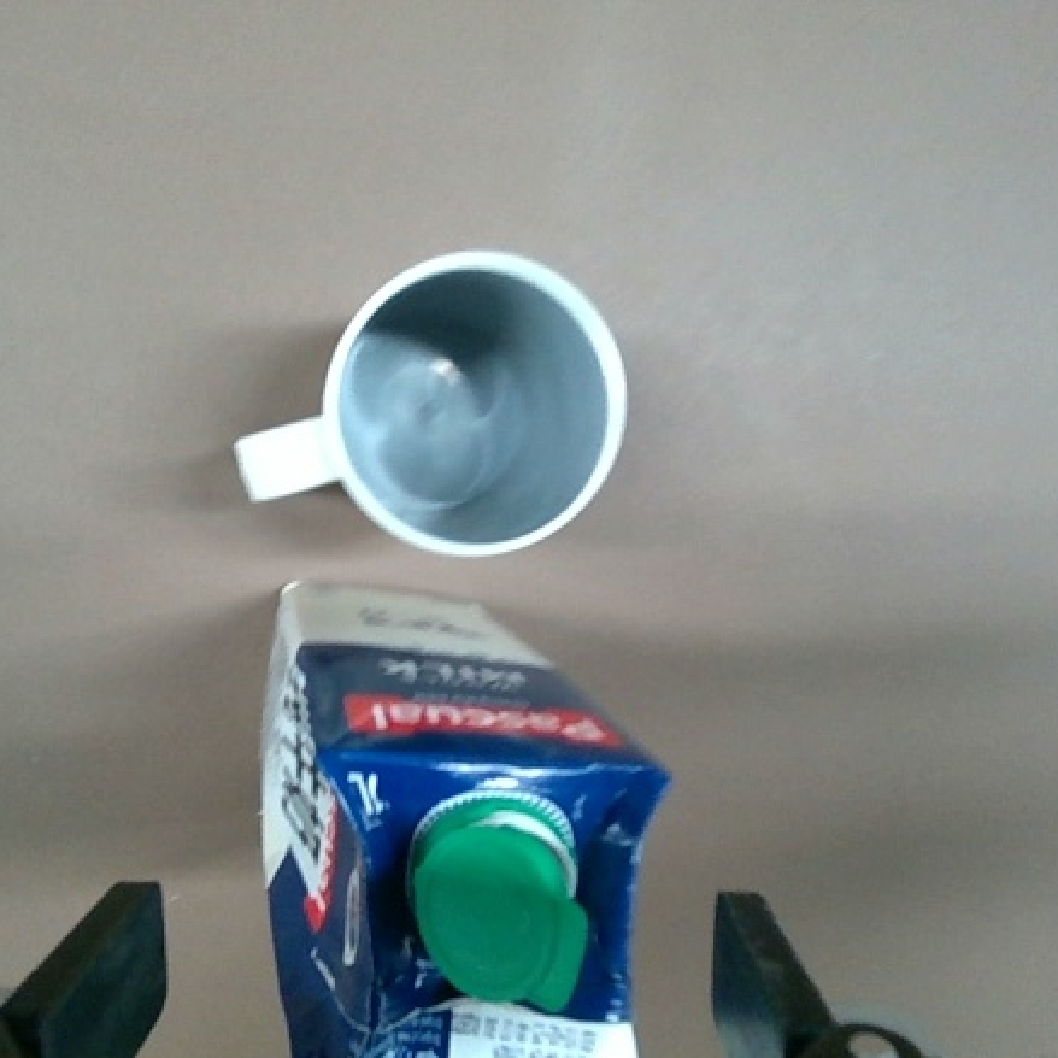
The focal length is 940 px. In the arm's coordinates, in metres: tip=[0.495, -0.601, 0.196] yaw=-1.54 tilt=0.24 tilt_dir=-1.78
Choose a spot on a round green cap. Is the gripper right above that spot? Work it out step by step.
Round green cap: at (497, 897)
Going straight down, the gripper lands at: (440, 941)
Gap right in the image ≈ 0.008 m
Gap up in the image ≈ 0.012 m
Image right, in the arm's axes = (cos(yaw), sin(yaw)) = (cos(-1.54), sin(-1.54)) = (0.031, -1.000)
Image up, in the arm's axes = (-sin(yaw), cos(yaw)) = (1.000, 0.031)
Move = gap right · image right + gap up · image up = 0.008 · (0.031, -1.000) + 0.012 · (1.000, 0.031) = (0.012, -0.008) m
Goal = tip + move = (0.495, -0.601) + (0.012, -0.008) = (0.507, -0.609) m
Length of the move = √(0.012² + (-0.008)²) = 0.014 m
Lined up (within 0.02 m)? 0.014 < 0.02, so yes
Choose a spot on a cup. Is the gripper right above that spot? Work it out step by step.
Cup: at (471, 406)
Going straight down, the gripper lands at: (440, 941)
Gap right in the image ≈ 0.048 m
Gap up in the image ≈ 0.103 m
Image right, in the arm's axes = (cos(yaw), sin(yaw)) = (cos(-1.54), sin(-1.54)) = (0.031, -1.000)
Image up, in the arm's axes = (-sin(yaw), cos(yaw)) = (1.000, 0.031)
Move = gap right · image right + gap up · image up = 0.048 · (0.031, -1.000) + 0.103 · (1.000, 0.031) = (0.104, -0.045) m
Goal = tip + move = (0.495, -0.601) + (0.104, -0.045) = (0.599, -0.646) m
Length of the move = √(0.104² + (-0.045)²) = 0.113 m
Lined up (within 0.02 m)? 0.113 ≥ 0.02, so no
